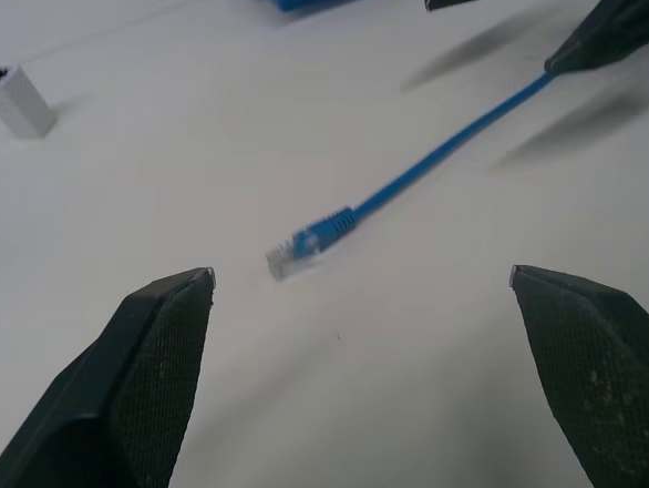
The camera is separated from the surface at x=532, y=88 by 224 millimeters.
The camera is separated from the surface at x=130, y=367 by 63 millimeters.
The camera is separated from the surface at x=502, y=31 by 260 millimeters.
The camera is separated from the surface at x=141, y=400 by 65 millimeters.
The camera is separated from the surface at x=544, y=271 by 94 millimeters.
The camera is separated from the surface at x=183, y=309 by 82 millimeters.
The picture puts the surface at x=296, y=252 at a depth of 176 millimeters.
A straight line from the surface at x=532, y=88 to the surface at x=544, y=271 would be 167 millimeters long.
